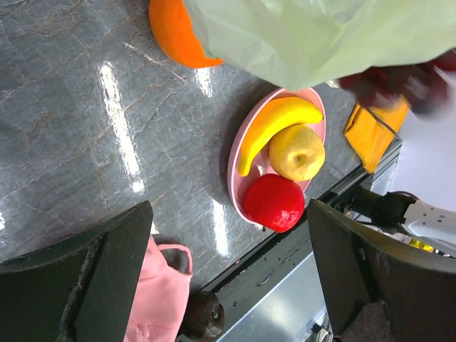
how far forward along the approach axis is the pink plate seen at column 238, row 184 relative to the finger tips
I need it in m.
0.135 m more.
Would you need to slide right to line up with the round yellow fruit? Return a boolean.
True
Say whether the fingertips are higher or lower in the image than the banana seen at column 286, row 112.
The fingertips are lower in the image.
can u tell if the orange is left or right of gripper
I'd say left.
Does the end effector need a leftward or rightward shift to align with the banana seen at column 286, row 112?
Hmm, right.
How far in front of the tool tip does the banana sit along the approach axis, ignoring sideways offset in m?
Around 0.180 m forward.
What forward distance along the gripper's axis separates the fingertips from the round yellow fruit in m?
0.152 m more.
